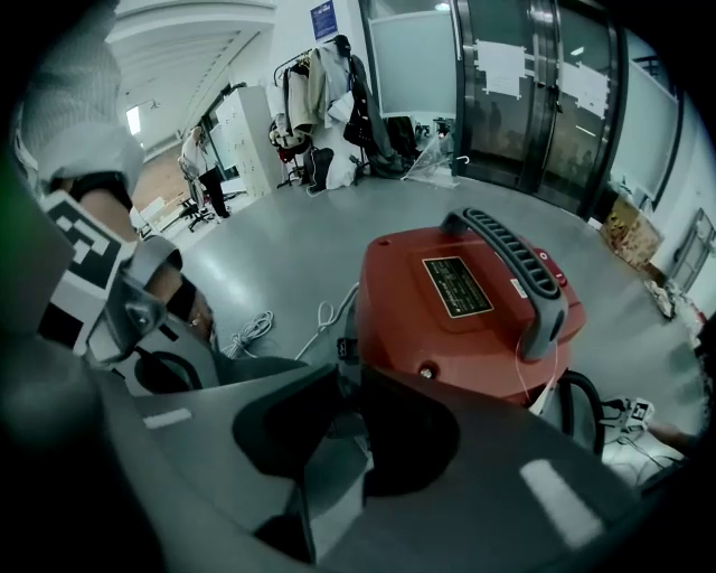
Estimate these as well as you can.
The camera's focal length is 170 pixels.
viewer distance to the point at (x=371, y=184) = 1.65 meters.
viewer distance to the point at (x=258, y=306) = 0.82 meters.
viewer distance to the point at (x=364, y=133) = 1.32 meters.
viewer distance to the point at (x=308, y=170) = 1.62 meters.
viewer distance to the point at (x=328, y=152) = 1.50 meters.
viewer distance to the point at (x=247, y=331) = 0.72 meters.
